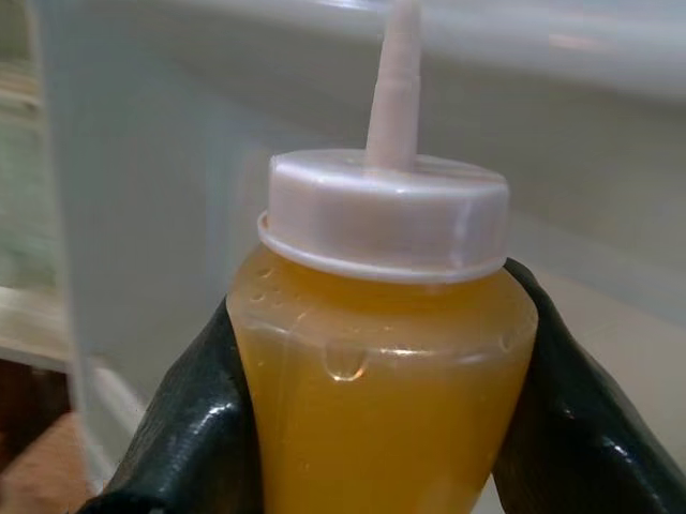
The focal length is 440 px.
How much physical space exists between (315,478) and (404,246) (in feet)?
0.112

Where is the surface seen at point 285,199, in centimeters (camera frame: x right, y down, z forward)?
(-0.8, -0.8, 5.9)

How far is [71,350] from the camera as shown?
0.828 ft

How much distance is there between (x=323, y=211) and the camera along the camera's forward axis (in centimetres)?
5.6

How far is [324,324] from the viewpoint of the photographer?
5.5cm

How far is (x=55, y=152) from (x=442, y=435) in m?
0.222

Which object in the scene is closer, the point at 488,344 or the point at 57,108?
the point at 488,344

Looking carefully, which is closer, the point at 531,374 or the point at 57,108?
the point at 531,374

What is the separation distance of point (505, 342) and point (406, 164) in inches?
1.11

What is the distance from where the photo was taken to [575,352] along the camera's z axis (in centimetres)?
6.1

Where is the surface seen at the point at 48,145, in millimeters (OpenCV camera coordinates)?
(-138, -53, 202)

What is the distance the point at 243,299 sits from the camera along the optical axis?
2.43 inches

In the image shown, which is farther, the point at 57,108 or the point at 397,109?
the point at 57,108

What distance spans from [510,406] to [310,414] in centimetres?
2.9

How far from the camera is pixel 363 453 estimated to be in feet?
0.186

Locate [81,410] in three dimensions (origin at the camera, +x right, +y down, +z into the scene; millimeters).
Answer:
(-162, 98, 268)

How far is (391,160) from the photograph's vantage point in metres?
0.060

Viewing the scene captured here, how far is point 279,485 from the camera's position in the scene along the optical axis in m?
0.061

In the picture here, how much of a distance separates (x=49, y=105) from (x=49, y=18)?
1.43 inches

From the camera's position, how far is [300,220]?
5.8cm

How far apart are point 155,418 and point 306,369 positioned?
2.0 centimetres
